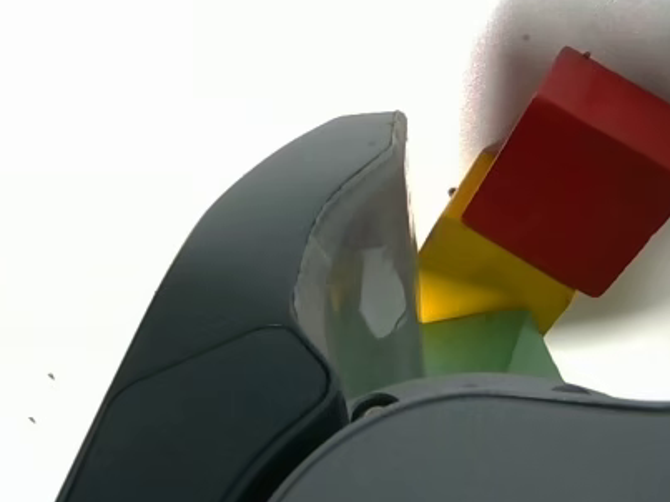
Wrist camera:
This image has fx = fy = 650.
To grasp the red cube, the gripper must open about 3.9cm.
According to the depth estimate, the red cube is 14.4cm from the camera.
